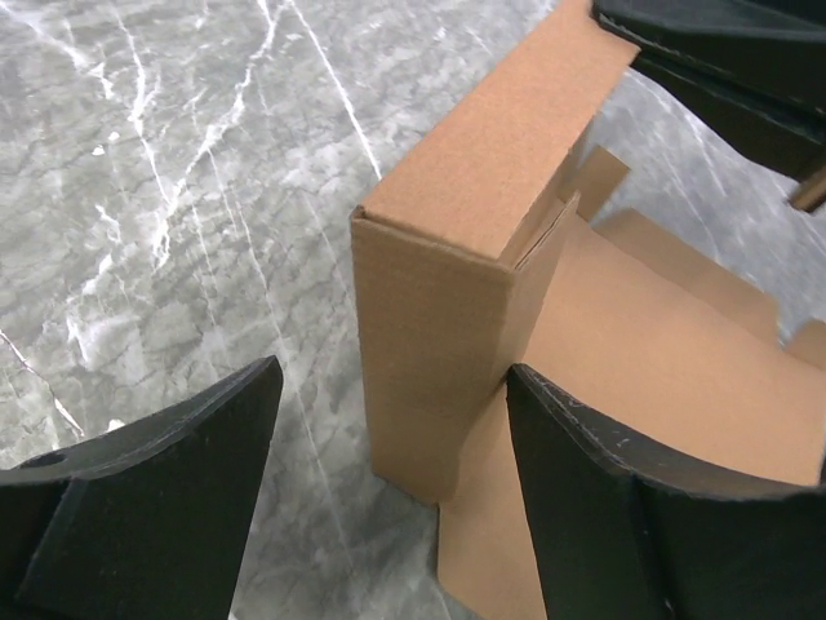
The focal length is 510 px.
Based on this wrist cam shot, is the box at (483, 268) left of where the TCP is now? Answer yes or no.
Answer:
no
